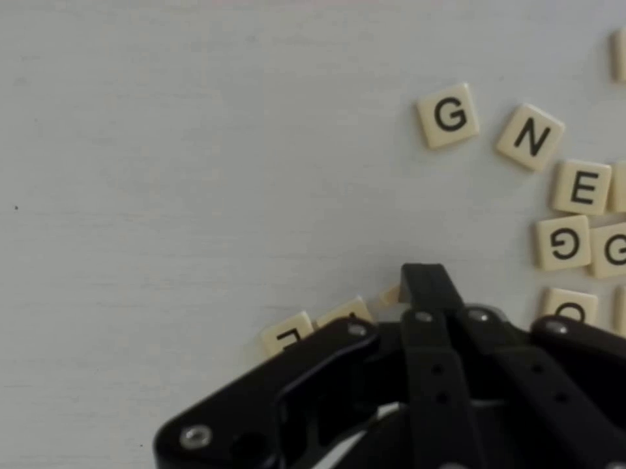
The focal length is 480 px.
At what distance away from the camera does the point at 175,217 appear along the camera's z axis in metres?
0.177

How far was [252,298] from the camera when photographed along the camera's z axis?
179 mm

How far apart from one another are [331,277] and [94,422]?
10.6cm

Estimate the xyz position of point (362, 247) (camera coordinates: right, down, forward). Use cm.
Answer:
(1.8, 0.5, 17.6)

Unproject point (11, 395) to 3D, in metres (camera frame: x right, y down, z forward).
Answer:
(-0.113, 0.060, 0.186)

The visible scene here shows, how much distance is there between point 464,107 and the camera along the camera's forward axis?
0.545 ft

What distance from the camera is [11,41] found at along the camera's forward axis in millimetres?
171

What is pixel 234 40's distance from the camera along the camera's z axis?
0.554 ft

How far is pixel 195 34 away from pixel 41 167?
7.2cm

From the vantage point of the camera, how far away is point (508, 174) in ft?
0.562

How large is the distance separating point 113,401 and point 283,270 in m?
0.082

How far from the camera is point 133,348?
0.183 metres

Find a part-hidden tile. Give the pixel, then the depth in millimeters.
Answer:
(388, 296), 178 millimeters

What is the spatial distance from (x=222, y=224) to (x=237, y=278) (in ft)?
0.068

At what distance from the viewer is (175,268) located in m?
0.179
